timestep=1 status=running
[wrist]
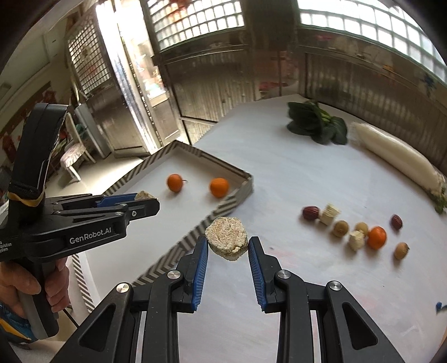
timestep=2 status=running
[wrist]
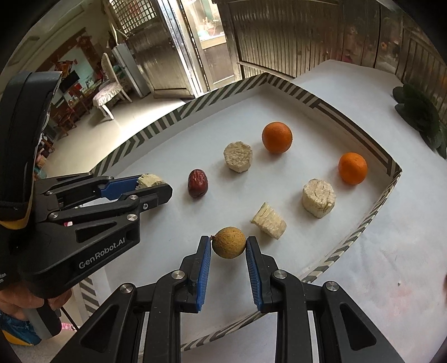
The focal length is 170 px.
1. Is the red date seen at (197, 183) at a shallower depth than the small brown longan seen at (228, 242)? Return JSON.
{"value": false}
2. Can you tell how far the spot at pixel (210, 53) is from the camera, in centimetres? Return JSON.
{"value_cm": 131.5}
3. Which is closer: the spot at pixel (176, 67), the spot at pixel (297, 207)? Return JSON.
{"value": "spot at pixel (297, 207)"}
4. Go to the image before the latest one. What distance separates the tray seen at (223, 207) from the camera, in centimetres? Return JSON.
{"value_cm": 24.0}
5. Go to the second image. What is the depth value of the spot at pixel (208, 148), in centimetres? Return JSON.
{"value_cm": 19.3}
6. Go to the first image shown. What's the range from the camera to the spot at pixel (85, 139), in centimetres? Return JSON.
{"value_cm": 211.6}
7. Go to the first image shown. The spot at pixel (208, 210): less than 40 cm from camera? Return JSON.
{"value": true}
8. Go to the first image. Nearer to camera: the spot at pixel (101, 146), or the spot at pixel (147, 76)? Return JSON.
{"value": "spot at pixel (147, 76)"}
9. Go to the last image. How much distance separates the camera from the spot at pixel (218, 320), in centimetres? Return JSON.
{"value_cm": 11.2}
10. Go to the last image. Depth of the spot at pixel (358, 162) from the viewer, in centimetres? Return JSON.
{"value_cm": 12.1}
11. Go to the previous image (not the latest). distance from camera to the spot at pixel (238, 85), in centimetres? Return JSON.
{"value_cm": 64.0}
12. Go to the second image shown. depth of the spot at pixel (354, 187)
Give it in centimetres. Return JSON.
{"value_cm": 13.6}
